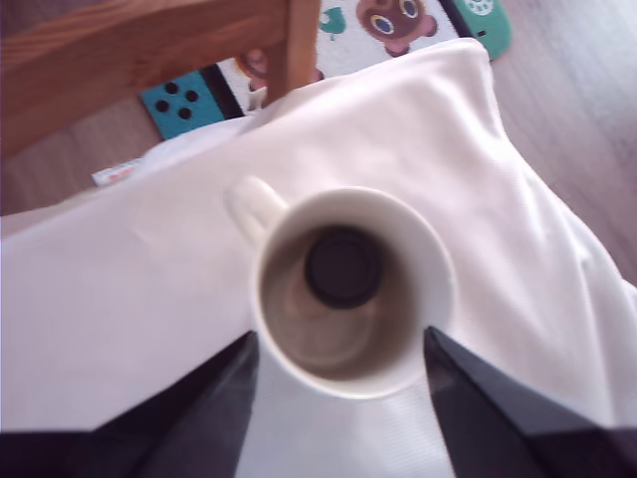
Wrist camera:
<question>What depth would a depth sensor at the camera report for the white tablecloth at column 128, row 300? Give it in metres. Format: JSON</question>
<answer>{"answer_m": 0.228}</answer>
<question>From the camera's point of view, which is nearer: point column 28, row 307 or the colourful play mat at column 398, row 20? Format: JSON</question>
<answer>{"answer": "point column 28, row 307"}</answer>
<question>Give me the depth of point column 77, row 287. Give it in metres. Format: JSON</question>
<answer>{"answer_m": 0.224}</answer>
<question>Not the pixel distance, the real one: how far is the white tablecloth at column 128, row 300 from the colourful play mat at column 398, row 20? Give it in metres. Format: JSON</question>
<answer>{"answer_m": 0.957}</answer>
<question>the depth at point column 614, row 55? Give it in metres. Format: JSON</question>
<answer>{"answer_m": 1.167}</answer>
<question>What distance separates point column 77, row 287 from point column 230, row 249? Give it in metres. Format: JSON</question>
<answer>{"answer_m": 0.076}</answer>
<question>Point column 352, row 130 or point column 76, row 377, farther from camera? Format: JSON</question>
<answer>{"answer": "point column 352, row 130"}</answer>
